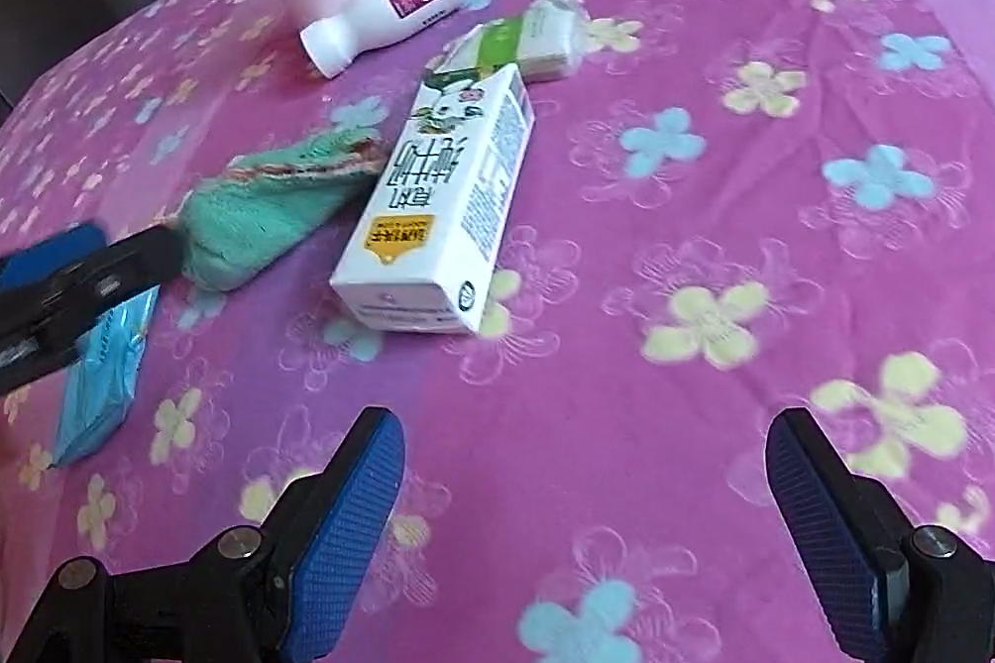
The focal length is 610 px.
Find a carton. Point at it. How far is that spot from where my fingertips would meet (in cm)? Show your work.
Where the fingertips would meet: at (581, 430), depth: about 12.9 cm
Carton: at (442, 213), depth: about 21.4 cm
Ahead = object depth - fingertip depth = 21.4 - 12.9 = 8.5 cm
Right of the fingertips: about -4.9 cm
Down from the fingertips: about -5.4 cm
Straight-line distance = sqrt(ahead^2 + right^2 + down^2) = sqrt(8.5^2 + (-4.9)^2 + (-5.4)^2) = 11.2 cm
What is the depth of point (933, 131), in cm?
22.9
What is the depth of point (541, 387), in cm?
20.7
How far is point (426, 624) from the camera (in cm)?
16.6
